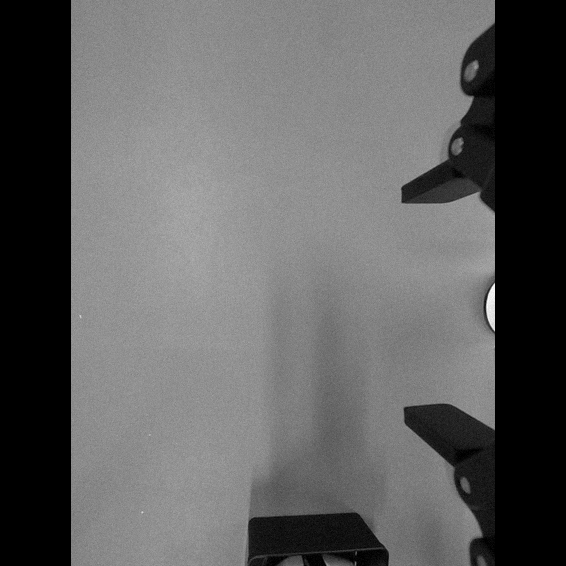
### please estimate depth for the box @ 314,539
57.9 cm.

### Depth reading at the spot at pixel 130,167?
58.9 cm.

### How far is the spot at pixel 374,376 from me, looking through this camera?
67.7 cm.

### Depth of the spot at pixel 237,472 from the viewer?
63.5 cm.

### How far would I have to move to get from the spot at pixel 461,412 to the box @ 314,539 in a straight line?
58.3 cm.

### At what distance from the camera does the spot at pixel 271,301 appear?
63.8 cm.

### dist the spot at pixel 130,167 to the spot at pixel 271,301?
34.1 cm.

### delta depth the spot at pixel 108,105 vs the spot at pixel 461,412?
43.7 cm.

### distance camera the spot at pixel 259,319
63.4 cm.

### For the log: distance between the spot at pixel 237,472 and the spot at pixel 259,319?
28.9 cm.

